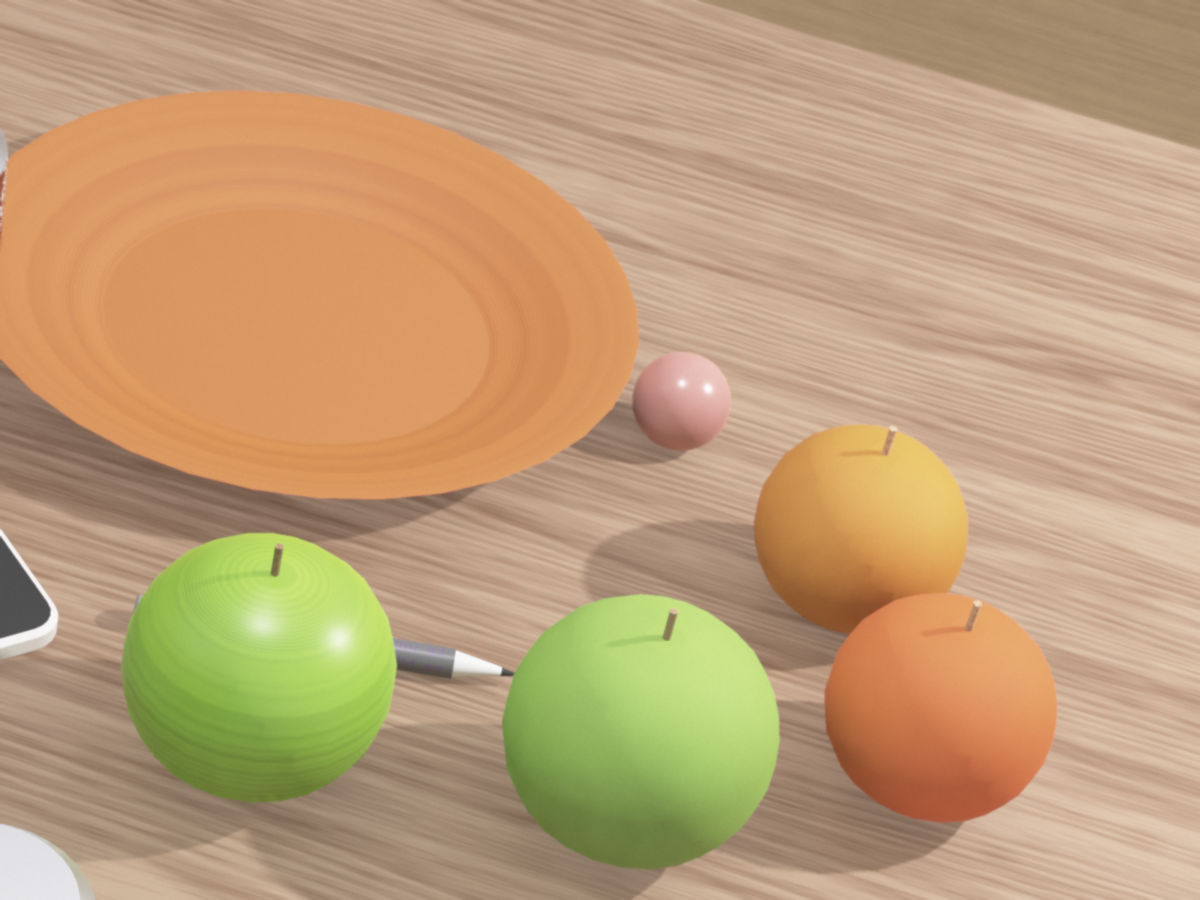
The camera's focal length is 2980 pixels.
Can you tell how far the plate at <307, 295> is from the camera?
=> Approx. 103.9 cm.
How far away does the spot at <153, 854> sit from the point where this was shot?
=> Approx. 82.9 cm.
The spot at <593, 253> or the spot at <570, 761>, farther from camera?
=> The spot at <593, 253>.
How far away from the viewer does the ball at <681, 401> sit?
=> Approx. 99.4 cm.
